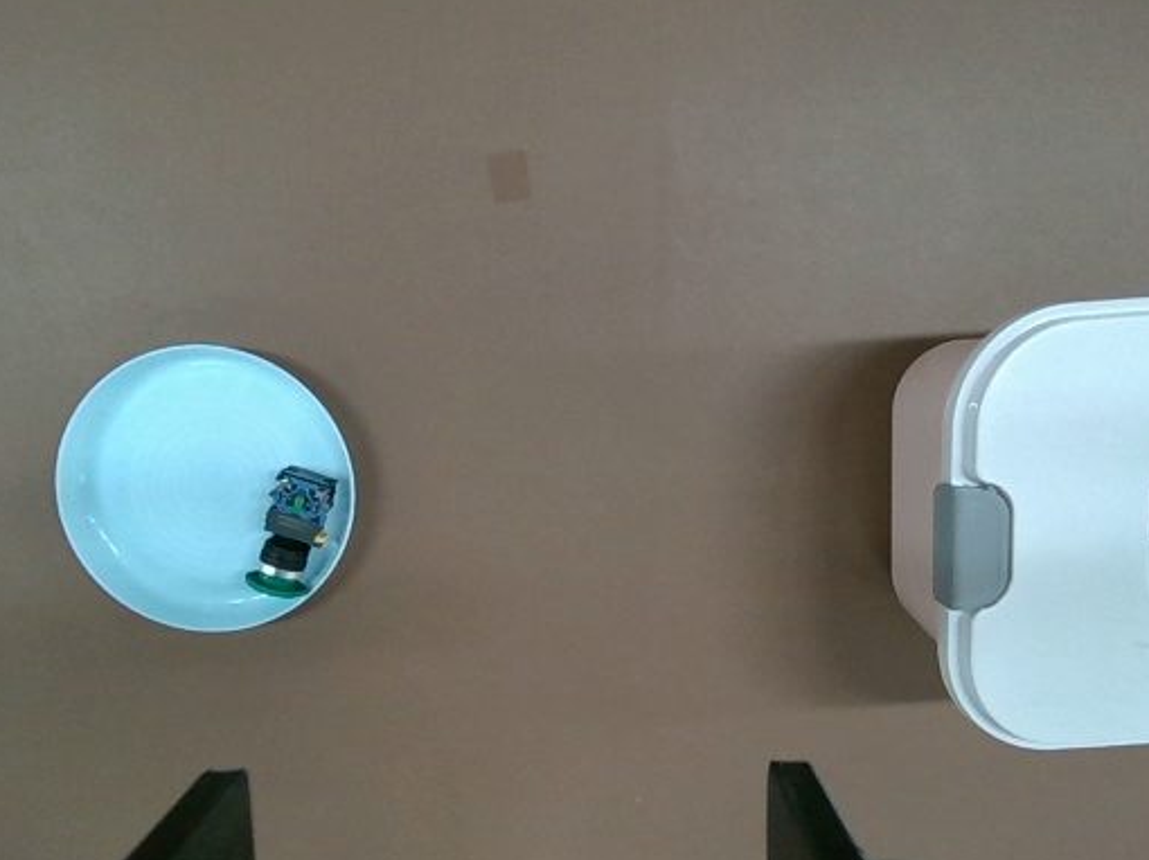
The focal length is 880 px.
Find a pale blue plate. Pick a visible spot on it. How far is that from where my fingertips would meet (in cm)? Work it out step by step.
Where the fingertips would meet: at (515, 781), depth: about 16.4 cm
Pale blue plate: at (174, 446), depth: about 56.2 cm
Ahead = object depth - fingertip depth = 56.2 - 16.4 = 39.8 cm
Right of the fingertips: about -24.5 cm
Down from the fingertips: about -6.5 cm
Straight-line distance = sqrt(ahead^2 + right^2 + down^2) = sqrt(39.8^2 + (-24.5)^2 + (-6.5)^2) = 47.2 cm
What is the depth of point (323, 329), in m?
0.557
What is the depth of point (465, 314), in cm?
55.9
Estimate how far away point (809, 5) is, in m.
0.542
